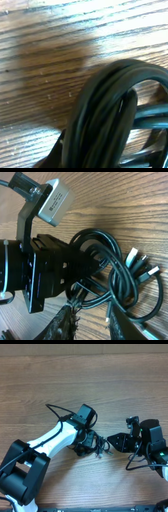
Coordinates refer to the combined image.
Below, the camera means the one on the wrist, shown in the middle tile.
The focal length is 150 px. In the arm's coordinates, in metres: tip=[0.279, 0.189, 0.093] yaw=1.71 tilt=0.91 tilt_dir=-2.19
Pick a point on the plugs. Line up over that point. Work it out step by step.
Plugs: pixel (139, 264)
Going straight down, the gripper lands at: (156, 296)
Error right in the picture ≈ -0.017 m
Error up in the picture ≈ 0.037 m
Picture right, in the arm's axes = (cos(yaw), sin(yaw)) = (cos(1.71), sin(1.71)) = (-0.139, 0.990)
Picture up, in the arm's axes = (-sin(yaw), cos(yaw)) = (-0.990, -0.139)
Move = error right · picture right + error up · picture up = -0.017 · (-0.139, 0.990) + 0.037 · (-0.990, -0.139) = (-0.034, -0.022) m
Target = tip + move = (0.279, 0.189) + (-0.034, -0.022) = (0.245, 0.167) m
Distance to move = √((-0.034)² + (-0.022)²) = 0.040 m
Lined up already (within 0.02 m)? 0.040 ≥ 0.02, so no
